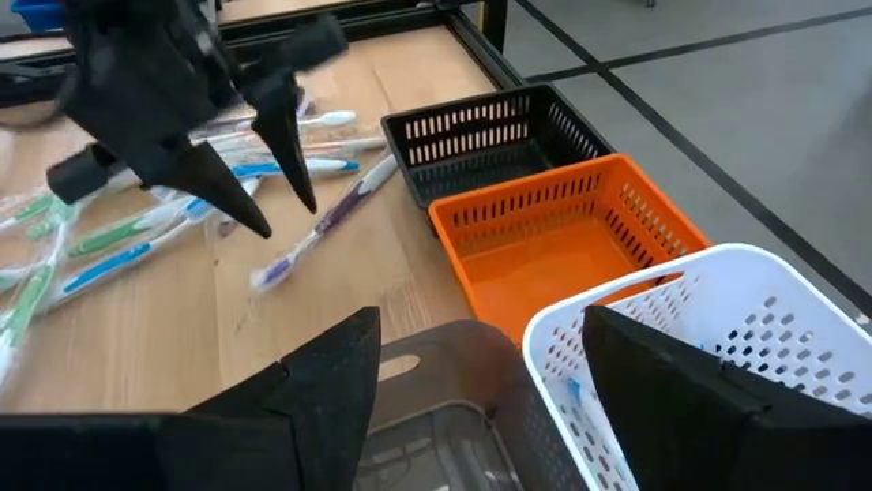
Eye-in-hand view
Operator: In a top-bottom mirrored copy of this photo, which side shows the white basket at x=740, y=307, left or right?
Robot: right
Operator: From the camera's view, which way, right or left, would the gripper need to slide to meet the toothbrush at x=267, y=277?
Robot: left
Operator: In a per-half count of items, which half's total, left or right, does the white basket at x=740, y=307 add to?
Robot: right
